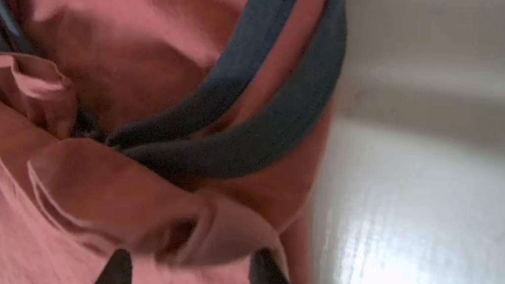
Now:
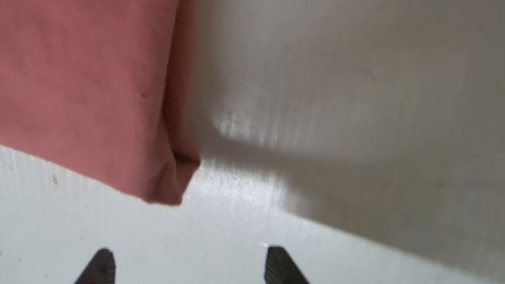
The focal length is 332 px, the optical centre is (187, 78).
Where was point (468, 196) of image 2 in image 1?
out of view
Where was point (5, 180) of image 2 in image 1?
out of view
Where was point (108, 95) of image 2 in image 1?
out of view
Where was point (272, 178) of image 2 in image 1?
out of view
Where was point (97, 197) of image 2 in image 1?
out of view
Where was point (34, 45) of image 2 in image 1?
out of view
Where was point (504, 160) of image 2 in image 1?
out of view
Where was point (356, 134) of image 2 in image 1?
out of view
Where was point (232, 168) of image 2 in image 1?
out of view
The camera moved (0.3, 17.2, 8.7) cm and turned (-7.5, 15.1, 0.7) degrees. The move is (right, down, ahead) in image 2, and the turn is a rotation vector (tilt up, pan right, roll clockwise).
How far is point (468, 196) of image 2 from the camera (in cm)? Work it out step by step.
Same point in image 1: out of view, so can't triangulate
Depth by eye ≈ 8.7 cm
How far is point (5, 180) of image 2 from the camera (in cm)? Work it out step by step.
Same point in image 1: out of view, so can't triangulate
Depth by eye ≈ 15.8 cm
